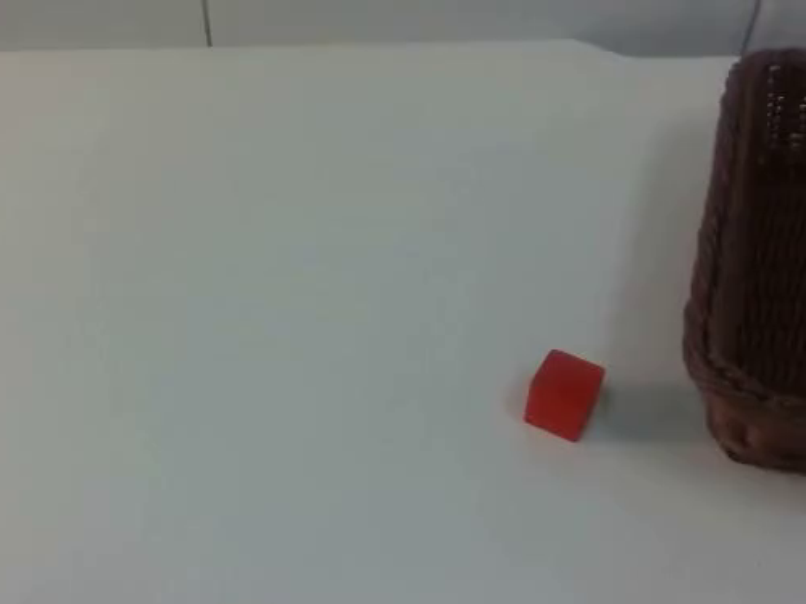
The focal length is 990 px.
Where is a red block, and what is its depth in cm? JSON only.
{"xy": [565, 395], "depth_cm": 47.8}
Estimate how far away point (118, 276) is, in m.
0.590
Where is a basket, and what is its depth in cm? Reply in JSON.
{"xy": [755, 273], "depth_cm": 55.8}
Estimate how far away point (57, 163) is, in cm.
66.6
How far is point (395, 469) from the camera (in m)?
0.490
